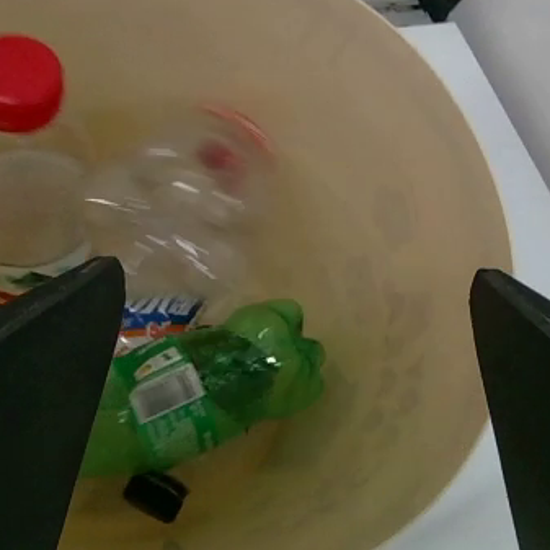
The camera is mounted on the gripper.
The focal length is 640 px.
The red-capped bottle at pixel 13,191 and the green bottle at pixel 204,377: which is further from the camera?
Options: the red-capped bottle | the green bottle
the green bottle
Tell me the distance between the small black cap at pixel 154,496 and the green bottle at pixel 204,377.
Options: 26 centimeters | 6 centimeters | 3 centimeters | 12 centimeters
6 centimeters
